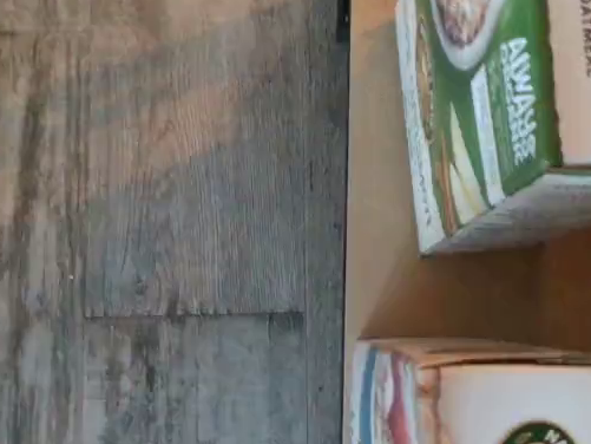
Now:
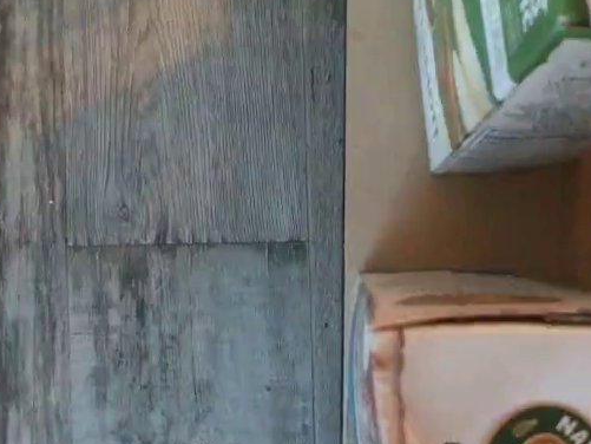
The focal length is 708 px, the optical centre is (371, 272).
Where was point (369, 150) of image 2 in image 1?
[367, 235]
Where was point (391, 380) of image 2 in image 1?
[431, 404]
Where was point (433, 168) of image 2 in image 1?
[423, 249]
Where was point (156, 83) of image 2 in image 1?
[172, 173]
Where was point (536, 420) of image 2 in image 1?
[530, 433]
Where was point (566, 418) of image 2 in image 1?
[552, 431]
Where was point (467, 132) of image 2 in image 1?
[461, 224]
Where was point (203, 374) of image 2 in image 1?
[206, 435]
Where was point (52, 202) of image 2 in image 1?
[72, 278]
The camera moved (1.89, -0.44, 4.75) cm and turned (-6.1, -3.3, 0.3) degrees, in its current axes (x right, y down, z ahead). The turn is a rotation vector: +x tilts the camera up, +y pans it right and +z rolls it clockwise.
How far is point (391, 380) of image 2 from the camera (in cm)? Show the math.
In image 1: (431, 404)
Lens distortion: small
Corrected for the turn = (431, 404) rotated by (6.1, 3.3, -0.3) degrees = (472, 327)
Shift in x = 472 - 391 = 81 px
Pixels from centre = 472 - 371 = 101 px
Depth = (focal length × move right - pixels from centre × move ahead) / shift = (708 × 1.89 - 101 × 4.75) / 81 = (1338.12 - 479.75) / 81 = 858.37 / 81 = 10.6 cm
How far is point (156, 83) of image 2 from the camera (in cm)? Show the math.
In image 1: (172, 173)
Lens distortion: small
Corrected for the turn = (172, 173) rotated by (6.1, 3.3, -0.3) degrees = (211, 98)
Shift in x = 211 - 156 = 55 px
Pixels from centre = 211 - 371 = -160 px
Depth = (focal length × move right - pixels from centre × move ahead) / shift = (708 × 1.89 - (-160) × 4.75) / 55 = (1338.12 - (-760)) / 55 = 2098.12 / 55 = 38.1 cm
